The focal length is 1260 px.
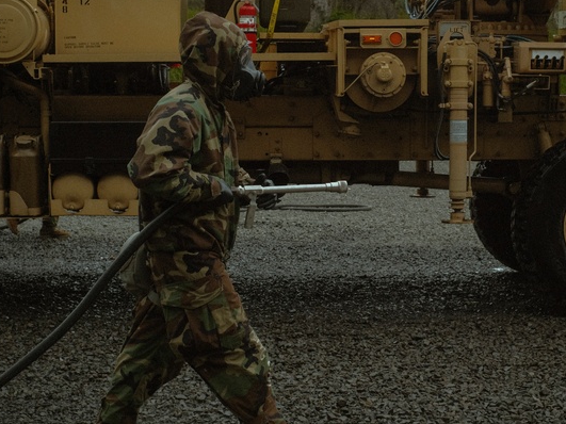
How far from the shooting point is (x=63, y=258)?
11.6m

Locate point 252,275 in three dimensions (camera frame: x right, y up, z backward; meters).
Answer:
(-0.25, -0.52, -10.44)

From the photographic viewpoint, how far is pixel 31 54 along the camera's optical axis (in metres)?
8.06

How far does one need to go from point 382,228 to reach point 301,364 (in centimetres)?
698

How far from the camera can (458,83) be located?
8.11m

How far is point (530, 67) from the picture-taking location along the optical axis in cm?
818

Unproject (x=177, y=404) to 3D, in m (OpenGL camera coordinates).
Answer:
(-0.52, -0.94, -6.22)

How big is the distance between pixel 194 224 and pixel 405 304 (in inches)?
176

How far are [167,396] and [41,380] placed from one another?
0.78 m

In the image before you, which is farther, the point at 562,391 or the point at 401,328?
the point at 401,328

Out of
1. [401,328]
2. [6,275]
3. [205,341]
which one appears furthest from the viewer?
[6,275]

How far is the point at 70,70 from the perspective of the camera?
28.0 ft

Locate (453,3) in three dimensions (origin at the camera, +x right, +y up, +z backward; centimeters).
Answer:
(125, 153, -916)

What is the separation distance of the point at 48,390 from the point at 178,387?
66 cm

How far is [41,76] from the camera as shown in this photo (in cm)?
812

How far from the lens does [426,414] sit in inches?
236

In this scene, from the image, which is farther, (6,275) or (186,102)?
(6,275)

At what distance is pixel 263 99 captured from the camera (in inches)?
343

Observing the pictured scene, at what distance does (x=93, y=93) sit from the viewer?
341 inches

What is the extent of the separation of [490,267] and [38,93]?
4.43m

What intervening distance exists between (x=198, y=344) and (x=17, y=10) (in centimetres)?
394

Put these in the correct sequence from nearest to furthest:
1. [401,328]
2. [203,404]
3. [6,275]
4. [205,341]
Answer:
[205,341]
[203,404]
[401,328]
[6,275]

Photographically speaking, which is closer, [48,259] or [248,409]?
[248,409]
